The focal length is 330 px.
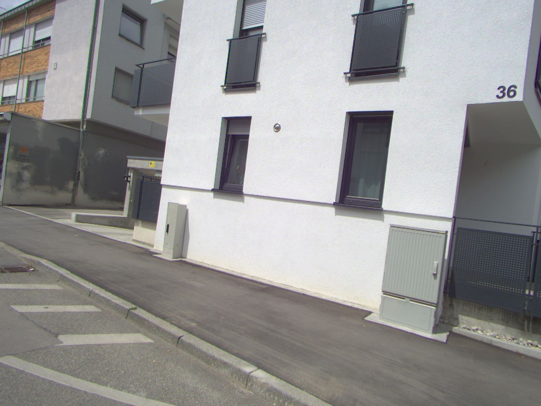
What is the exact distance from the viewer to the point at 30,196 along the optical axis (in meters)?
13.6

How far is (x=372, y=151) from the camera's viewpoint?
599 centimetres

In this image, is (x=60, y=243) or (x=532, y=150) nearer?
(x=532, y=150)

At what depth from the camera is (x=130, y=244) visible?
8754 millimetres

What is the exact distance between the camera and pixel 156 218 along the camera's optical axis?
8.56 metres

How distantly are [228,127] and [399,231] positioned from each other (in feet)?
14.4

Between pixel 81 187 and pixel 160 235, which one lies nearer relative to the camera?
pixel 160 235

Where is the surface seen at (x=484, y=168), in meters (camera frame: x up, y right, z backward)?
(0.68, 4.43, -6.84)

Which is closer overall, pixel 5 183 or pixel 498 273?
pixel 498 273

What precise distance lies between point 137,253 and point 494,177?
310 inches

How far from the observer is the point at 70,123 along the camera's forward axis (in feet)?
53.1

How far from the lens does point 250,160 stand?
6933 millimetres

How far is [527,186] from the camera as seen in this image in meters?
6.39

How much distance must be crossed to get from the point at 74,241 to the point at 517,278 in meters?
9.06

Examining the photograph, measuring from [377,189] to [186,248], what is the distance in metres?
4.48

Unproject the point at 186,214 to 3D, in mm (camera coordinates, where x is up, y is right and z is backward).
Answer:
(-258, -1951, -7846)

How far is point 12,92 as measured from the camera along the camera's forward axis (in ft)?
65.6

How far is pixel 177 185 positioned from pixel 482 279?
252 inches

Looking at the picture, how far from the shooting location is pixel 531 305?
4.36 metres

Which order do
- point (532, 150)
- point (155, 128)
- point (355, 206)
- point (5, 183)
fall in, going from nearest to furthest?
point (355, 206) → point (532, 150) → point (5, 183) → point (155, 128)

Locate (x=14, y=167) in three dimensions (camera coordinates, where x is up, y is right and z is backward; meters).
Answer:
(1.28, -9.81, -13.06)

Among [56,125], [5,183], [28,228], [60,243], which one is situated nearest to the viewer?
[60,243]

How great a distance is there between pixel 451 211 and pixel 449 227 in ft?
0.75
